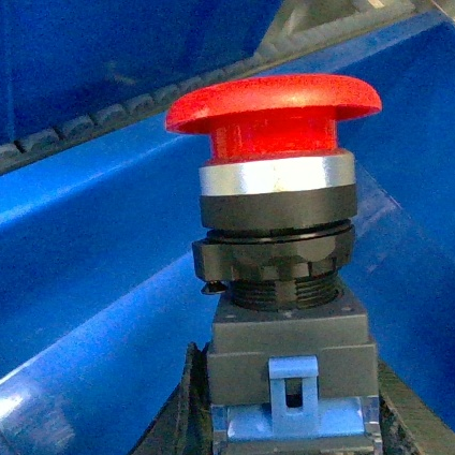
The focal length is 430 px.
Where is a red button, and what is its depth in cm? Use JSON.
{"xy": [281, 115], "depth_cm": 7.0}
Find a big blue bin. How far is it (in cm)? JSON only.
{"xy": [441, 278], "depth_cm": 47.2}
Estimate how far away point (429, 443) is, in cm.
6.7
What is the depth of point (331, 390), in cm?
7.4
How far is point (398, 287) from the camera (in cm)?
44.2
